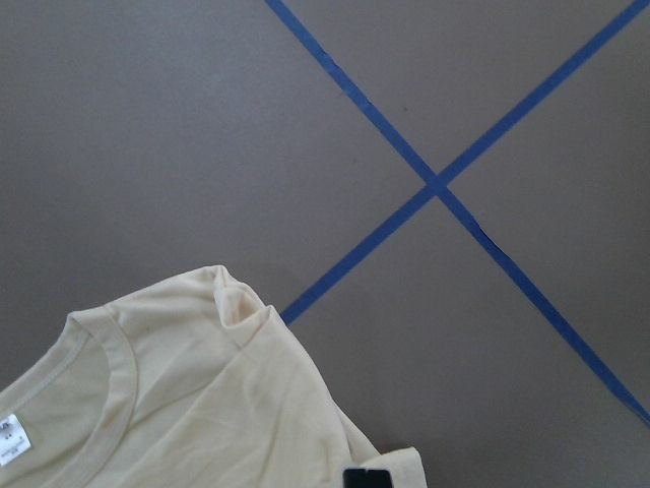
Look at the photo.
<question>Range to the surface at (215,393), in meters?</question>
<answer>0.298 m</answer>
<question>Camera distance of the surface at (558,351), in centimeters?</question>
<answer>33.0 cm</answer>
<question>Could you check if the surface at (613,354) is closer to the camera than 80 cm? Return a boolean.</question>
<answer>True</answer>
